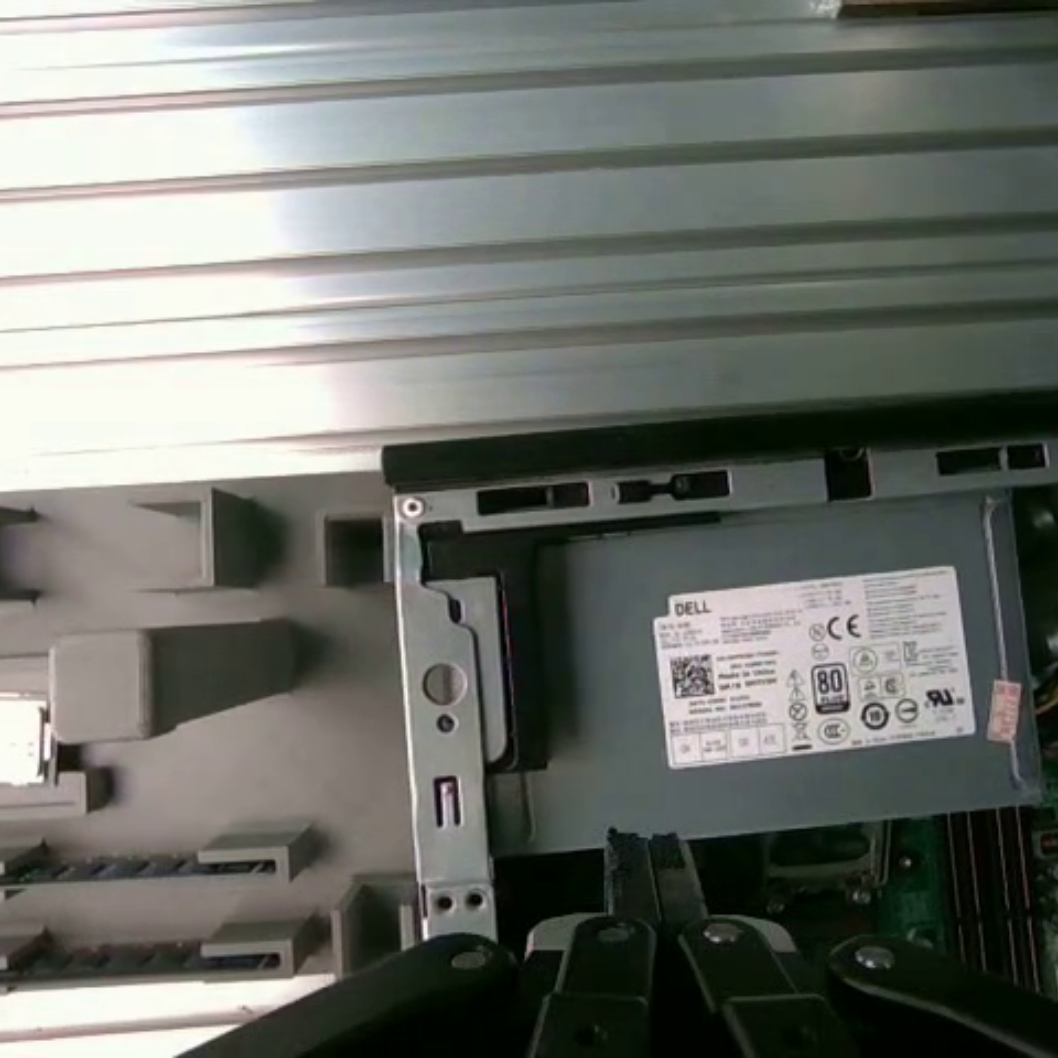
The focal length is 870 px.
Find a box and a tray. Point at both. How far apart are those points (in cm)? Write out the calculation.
Box: at (772, 682), depth ≈ 21.7 cm
Tray: at (175, 664), depth ≈ 24.4 cm
Gap across the image ≈ 16.2 cm
Depth gap = 24.4 - 21.7 = 2.7 cm
Distance = √(gap across the image² + depth gap²) = √(16.2² + 2.7²) = 16.4 cm
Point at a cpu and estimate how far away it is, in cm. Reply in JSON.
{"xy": [3, 739], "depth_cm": 34.9}
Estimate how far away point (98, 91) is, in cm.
38.6
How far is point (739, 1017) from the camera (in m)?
0.088
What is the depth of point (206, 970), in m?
0.334
